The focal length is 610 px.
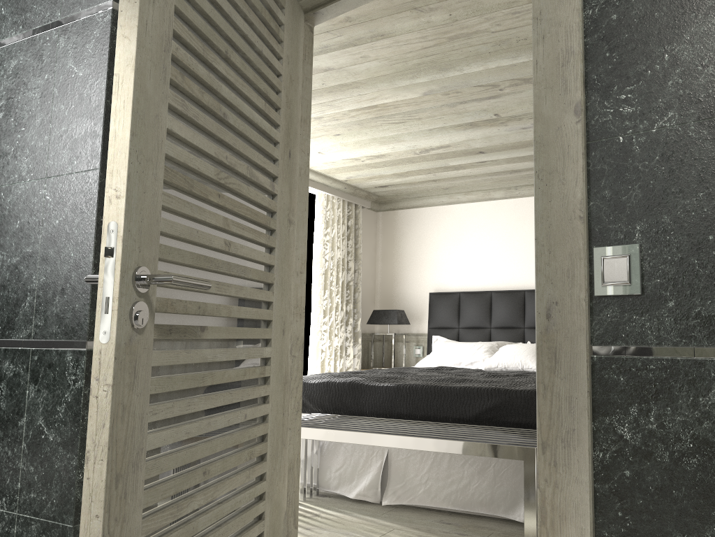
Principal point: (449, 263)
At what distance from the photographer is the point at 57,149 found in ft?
6.81

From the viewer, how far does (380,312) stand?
23.5 feet

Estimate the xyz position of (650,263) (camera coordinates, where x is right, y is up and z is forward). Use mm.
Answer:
(507, 0, 1535)

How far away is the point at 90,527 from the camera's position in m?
1.28

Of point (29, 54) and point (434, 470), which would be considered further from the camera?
point (434, 470)

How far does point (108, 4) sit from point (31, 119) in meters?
0.51

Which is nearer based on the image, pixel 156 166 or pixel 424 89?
pixel 156 166

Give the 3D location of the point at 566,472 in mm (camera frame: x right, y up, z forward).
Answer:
(307, -543, 1593)

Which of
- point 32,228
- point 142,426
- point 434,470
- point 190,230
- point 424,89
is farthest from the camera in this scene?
point 424,89

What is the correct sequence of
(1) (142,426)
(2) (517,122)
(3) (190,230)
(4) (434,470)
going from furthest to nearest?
(2) (517,122) > (4) (434,470) > (3) (190,230) > (1) (142,426)

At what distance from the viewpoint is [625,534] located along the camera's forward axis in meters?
1.50

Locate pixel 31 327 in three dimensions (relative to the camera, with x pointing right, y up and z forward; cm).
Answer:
(-139, -21, 203)

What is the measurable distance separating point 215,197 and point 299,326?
810 millimetres

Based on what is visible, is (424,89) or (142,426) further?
(424,89)

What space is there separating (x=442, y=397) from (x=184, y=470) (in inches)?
96.1

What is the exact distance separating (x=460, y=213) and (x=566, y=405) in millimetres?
5800

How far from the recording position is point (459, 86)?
4.15 m

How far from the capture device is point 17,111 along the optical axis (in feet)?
7.26

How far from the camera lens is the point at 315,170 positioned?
20.5 feet

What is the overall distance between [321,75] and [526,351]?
3.14 m

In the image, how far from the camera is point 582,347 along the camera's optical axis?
5.25 ft

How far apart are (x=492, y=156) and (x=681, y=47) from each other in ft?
13.9

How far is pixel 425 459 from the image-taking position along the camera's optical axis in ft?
12.9
